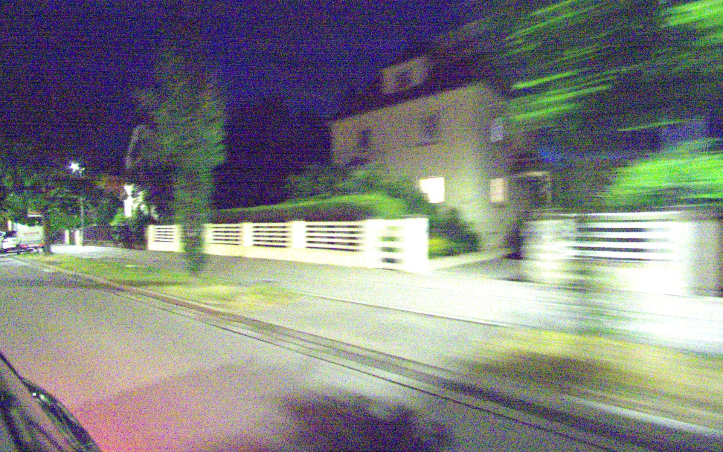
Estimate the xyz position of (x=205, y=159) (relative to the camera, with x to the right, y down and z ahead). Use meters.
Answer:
(-3.44, -1.46, 8.61)

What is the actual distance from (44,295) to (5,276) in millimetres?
6841

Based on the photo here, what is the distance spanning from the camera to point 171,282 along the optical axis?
9678 mm

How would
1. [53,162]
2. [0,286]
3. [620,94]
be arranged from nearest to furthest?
[620,94] → [0,286] → [53,162]

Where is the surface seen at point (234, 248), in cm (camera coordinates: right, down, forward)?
(-501, 97, 1551)

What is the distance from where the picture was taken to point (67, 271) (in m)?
13.9

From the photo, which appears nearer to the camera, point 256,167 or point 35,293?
point 35,293

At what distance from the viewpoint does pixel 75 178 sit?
20997 millimetres

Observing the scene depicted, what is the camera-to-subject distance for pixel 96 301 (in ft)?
26.7

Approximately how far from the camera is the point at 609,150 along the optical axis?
3457 millimetres

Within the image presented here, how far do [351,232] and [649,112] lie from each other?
29.1 feet

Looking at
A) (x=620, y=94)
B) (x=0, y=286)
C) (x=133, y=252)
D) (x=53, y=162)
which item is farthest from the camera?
(x=133, y=252)

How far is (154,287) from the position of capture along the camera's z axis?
915 cm

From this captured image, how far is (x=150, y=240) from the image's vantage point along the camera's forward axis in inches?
844

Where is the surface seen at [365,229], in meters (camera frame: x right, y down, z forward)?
(0.27, 0.13, 10.85)

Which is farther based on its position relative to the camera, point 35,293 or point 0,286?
point 0,286

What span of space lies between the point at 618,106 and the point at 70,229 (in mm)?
43588

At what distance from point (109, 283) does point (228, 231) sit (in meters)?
5.95

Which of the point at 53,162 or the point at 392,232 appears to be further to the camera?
the point at 53,162

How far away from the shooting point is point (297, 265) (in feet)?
39.6

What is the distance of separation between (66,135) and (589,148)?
23.2m

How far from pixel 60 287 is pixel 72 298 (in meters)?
2.53

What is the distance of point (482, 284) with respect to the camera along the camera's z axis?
7729 mm
